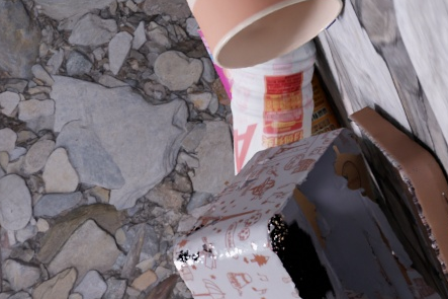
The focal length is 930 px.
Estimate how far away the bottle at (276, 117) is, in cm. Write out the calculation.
Edges: (311, 42), (236, 174)
Physical size: about 12.4 cm
Apparent size = sqrt((311 - 236)^2 + (174 - 42)^2) = 152 px
Distance from the camera = focal length * physical size / apparent size = 930 * 12.4 / 152 = 75.9 cm
